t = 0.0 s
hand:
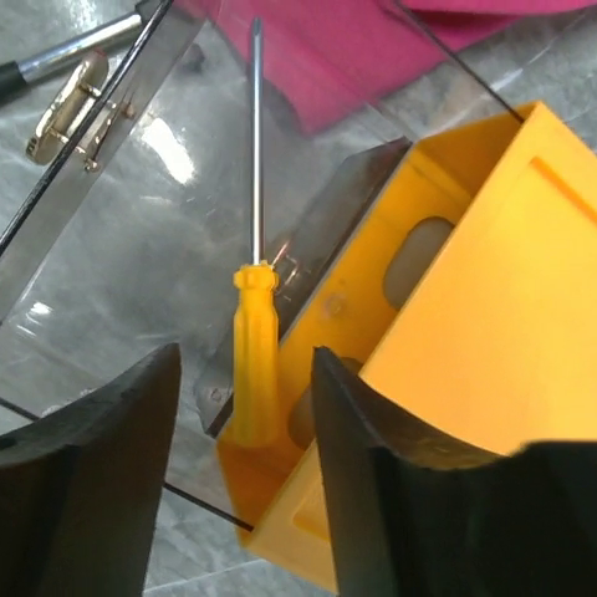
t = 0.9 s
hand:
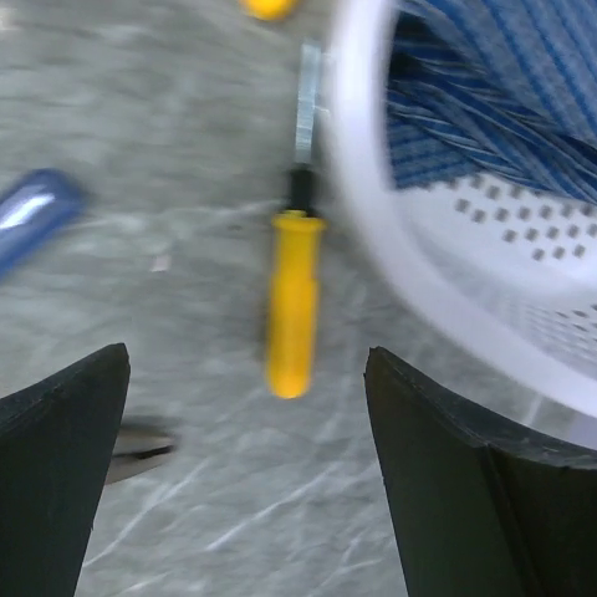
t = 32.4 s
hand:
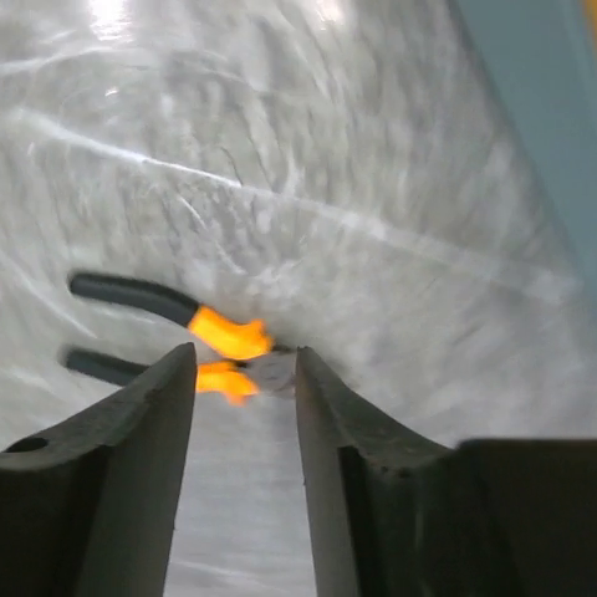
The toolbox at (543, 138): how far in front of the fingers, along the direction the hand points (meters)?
About 0.101 metres, forward only.
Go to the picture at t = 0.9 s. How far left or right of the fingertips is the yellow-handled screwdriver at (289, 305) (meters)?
0.016 metres right to line up with the yellow-handled screwdriver at (289, 305).
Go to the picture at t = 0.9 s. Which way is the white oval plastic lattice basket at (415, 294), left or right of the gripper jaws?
Looks like right.
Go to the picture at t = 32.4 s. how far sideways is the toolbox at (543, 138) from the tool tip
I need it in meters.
Estimate: 0.123 metres right.
